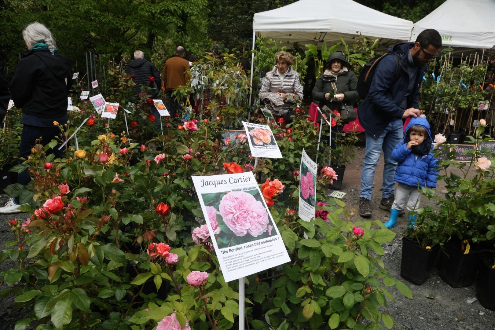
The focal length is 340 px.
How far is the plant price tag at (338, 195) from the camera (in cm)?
389.8
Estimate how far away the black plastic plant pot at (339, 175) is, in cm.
455.5
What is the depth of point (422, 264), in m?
2.54
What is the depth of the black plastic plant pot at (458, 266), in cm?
250.4
